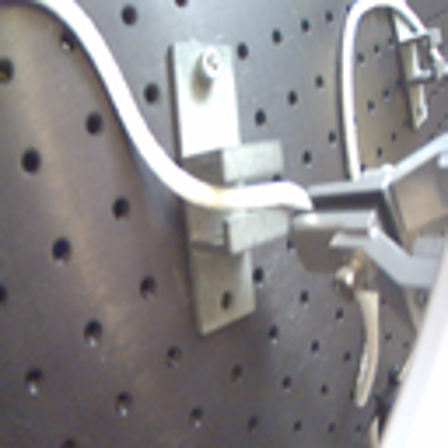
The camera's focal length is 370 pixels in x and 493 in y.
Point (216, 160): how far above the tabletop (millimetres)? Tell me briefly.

Point (216, 160) is 24 millimetres above the tabletop.

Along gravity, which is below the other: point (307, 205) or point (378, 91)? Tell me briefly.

The one that's lower is point (378, 91).

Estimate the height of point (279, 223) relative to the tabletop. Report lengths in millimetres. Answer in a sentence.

Relative to the tabletop, the height of point (279, 223) is 28 millimetres.

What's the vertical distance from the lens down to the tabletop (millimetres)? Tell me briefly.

The lens's height over the tabletop is 125 millimetres.

